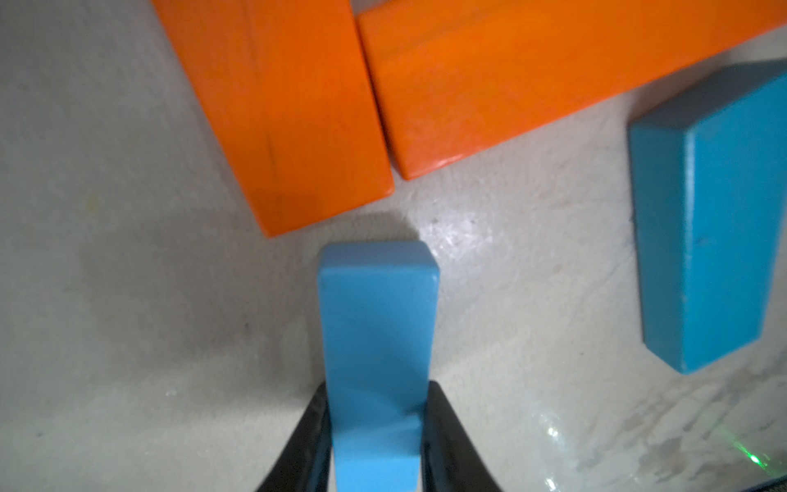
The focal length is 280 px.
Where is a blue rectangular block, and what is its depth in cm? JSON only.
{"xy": [378, 281], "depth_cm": 6.6}
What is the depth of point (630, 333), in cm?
10.8
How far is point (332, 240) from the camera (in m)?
0.076
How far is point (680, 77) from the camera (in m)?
0.071
